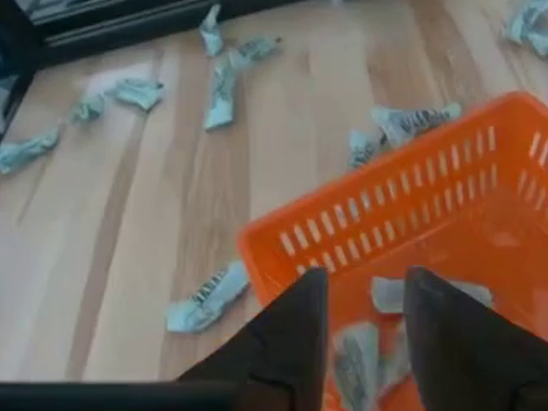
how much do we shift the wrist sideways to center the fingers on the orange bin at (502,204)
For the orange bin at (502,204): 3.3 inches to the right.
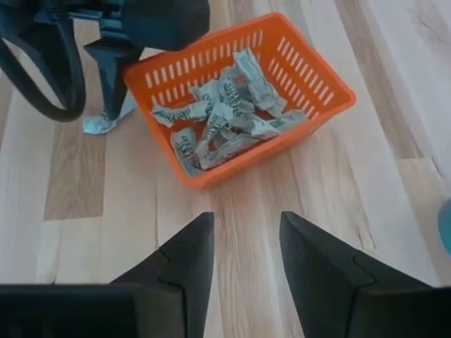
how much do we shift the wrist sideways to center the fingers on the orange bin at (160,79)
For the orange bin at (160,79): 2.4 inches to the left.
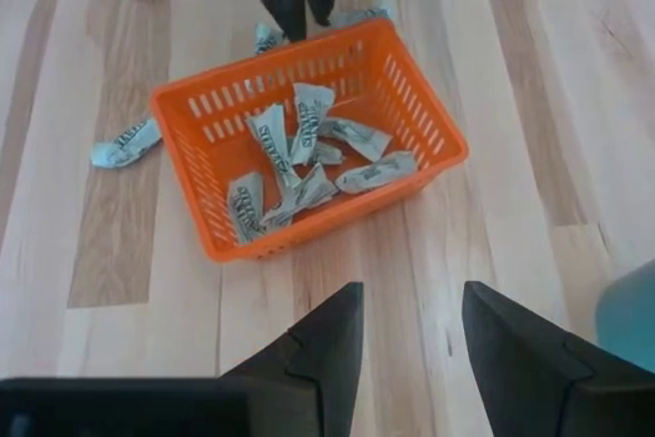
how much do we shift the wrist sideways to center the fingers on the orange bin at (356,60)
For the orange bin at (356,60): 1.0 inches to the left.
